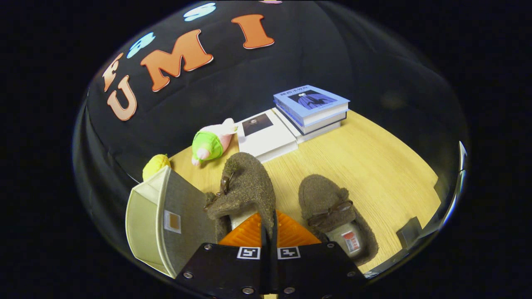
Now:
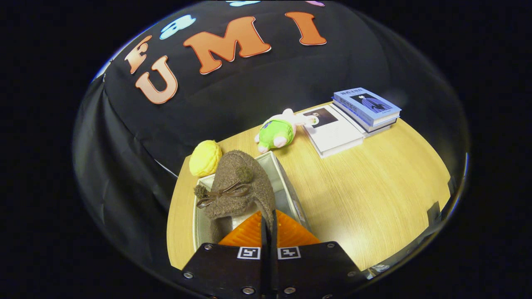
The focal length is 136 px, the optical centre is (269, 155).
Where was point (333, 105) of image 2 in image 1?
[275, 109]
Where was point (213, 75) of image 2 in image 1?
[163, 91]
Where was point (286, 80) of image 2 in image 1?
[231, 88]
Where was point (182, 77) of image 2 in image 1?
[139, 95]
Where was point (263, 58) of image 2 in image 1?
[207, 69]
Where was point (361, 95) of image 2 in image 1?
[302, 93]
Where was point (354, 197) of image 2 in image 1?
hidden
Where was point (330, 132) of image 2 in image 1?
[258, 139]
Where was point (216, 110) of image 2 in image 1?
[169, 124]
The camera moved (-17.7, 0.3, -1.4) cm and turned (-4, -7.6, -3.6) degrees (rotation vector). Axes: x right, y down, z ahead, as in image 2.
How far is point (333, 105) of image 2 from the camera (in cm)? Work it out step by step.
Same point in image 1: (275, 109)
Lens distortion: too large to triangulate
Estimated depth ≈ 53.2 cm
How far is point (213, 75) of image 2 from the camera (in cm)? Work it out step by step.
Same point in image 1: (163, 91)
Lens distortion: too large to triangulate
Estimated depth ≈ 51.4 cm
